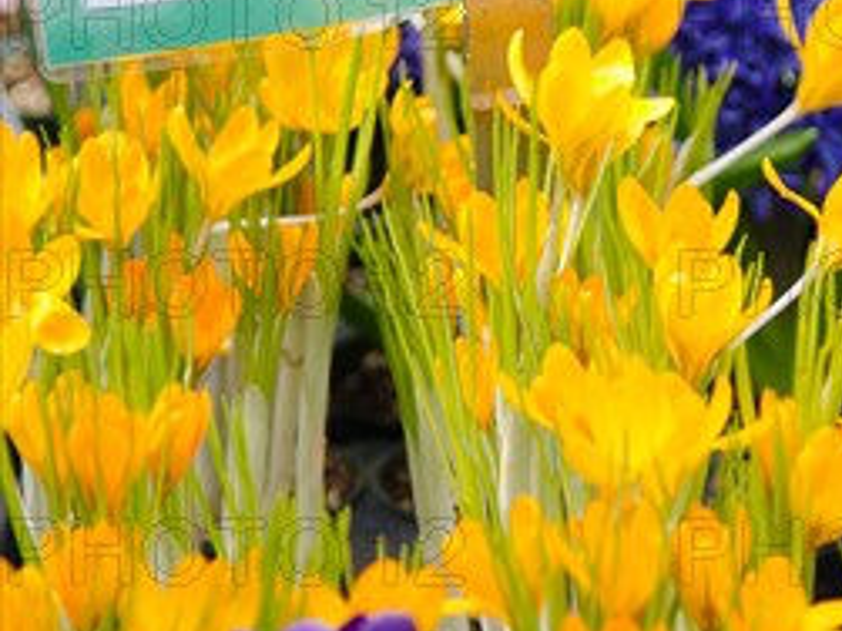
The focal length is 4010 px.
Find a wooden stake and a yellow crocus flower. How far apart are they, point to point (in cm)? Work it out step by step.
Wooden stake: pixel (494, 28), depth ~ 119.2 cm
Yellow crocus flower: pixel (585, 102), depth ~ 109.5 cm
Offset in the image plane ~ 4.0 cm
Depth offset = 119.2 - 109.5 = 9.7 cm
Distance = sqrt(offset in the image plane**2 + depth offset**2) = sqrt(4.0**2 + 9.7**2) = 10.5 cm
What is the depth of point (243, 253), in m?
1.189
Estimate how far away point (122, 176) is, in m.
1.106
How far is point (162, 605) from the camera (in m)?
0.967
